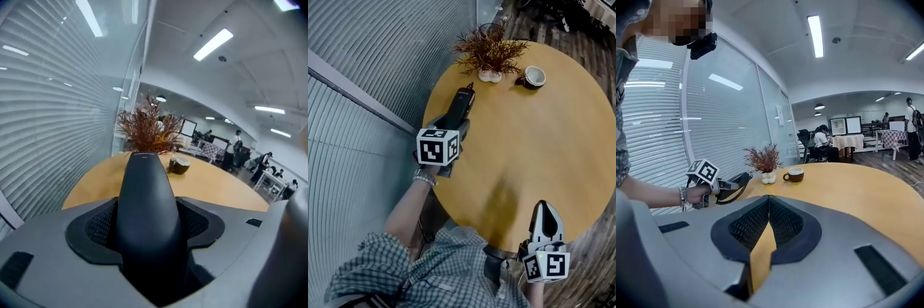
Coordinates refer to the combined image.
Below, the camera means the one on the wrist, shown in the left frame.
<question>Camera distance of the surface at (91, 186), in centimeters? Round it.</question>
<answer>21 cm.</answer>
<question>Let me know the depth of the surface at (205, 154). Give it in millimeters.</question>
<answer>2972 mm.</answer>
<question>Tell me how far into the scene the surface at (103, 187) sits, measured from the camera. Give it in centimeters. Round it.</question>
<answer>23 cm.</answer>
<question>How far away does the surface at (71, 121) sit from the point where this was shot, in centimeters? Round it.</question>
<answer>28 cm.</answer>
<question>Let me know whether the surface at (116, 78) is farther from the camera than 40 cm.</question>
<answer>Yes.</answer>
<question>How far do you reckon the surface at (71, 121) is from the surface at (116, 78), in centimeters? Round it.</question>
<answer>58 cm.</answer>
